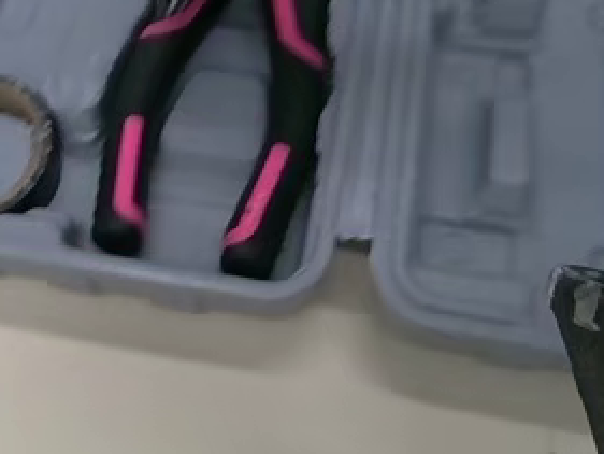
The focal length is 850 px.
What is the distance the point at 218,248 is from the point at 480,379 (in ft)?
0.216

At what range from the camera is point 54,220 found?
0.193 m

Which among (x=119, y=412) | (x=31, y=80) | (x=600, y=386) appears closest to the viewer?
(x=600, y=386)

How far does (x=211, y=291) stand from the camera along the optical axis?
18.6 cm

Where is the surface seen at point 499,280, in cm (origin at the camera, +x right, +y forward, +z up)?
(4.4, 20.0, -1.2)

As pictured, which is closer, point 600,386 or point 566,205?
point 600,386

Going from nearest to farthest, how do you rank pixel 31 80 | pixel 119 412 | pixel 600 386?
1. pixel 600 386
2. pixel 119 412
3. pixel 31 80

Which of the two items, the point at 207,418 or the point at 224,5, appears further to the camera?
the point at 224,5

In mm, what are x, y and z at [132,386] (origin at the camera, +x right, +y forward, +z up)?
(-39, 191, -36)

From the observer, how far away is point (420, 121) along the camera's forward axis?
0.682 ft

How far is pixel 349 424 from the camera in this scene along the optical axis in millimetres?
190

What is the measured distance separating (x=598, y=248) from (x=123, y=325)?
0.368 feet

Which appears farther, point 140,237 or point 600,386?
point 140,237

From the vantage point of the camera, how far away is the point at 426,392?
0.194 meters

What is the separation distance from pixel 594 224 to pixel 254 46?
0.314 feet

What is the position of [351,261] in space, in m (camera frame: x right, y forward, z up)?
(0.011, 0.205, -0.008)

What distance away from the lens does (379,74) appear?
8.50 inches

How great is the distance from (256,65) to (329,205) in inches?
1.96

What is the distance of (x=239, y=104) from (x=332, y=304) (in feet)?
0.187

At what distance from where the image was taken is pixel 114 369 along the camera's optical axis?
19.2 centimetres

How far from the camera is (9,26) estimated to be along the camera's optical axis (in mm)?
223

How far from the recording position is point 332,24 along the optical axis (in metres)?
0.224

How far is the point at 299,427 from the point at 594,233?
0.272 ft
